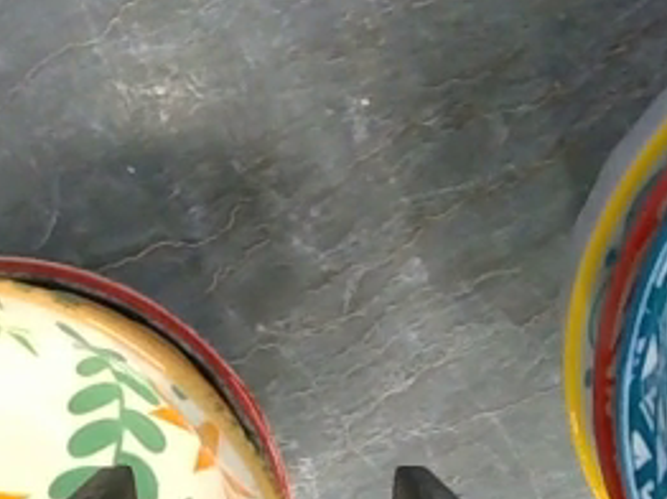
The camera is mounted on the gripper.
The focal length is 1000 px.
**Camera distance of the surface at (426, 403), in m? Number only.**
0.253

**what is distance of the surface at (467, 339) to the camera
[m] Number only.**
0.249

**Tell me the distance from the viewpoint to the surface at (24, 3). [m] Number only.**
0.234

